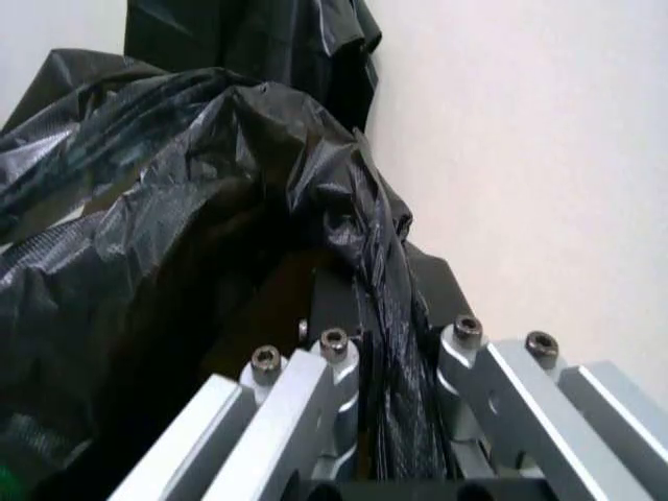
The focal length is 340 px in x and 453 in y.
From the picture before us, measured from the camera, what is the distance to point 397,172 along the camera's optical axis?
390mm

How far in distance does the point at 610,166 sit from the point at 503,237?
10.5 cm

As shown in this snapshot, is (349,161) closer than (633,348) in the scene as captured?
Yes

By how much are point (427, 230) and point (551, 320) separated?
14.8 cm

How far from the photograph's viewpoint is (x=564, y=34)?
0.320m

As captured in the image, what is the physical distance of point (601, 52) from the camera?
31.2 cm

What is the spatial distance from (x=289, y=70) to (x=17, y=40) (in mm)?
527

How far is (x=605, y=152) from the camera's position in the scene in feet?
1.054

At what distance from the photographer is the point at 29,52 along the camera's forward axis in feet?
1.813

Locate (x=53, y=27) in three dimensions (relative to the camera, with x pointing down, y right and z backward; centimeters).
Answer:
(-26.6, -43.6, -53.0)

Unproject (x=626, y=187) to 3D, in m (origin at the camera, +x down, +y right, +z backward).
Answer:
(-0.047, 0.286, -0.319)

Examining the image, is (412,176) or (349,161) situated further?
(412,176)

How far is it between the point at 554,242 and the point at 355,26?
26.2 cm

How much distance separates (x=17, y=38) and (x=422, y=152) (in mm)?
671

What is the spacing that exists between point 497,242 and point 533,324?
0.077 metres

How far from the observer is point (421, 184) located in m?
0.382

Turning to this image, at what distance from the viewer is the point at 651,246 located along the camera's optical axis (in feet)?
1.045

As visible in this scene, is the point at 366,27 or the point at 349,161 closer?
the point at 349,161

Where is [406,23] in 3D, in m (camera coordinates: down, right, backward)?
(-0.186, 0.084, -0.365)

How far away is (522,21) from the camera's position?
330 millimetres

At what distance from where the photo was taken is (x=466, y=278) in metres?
0.379
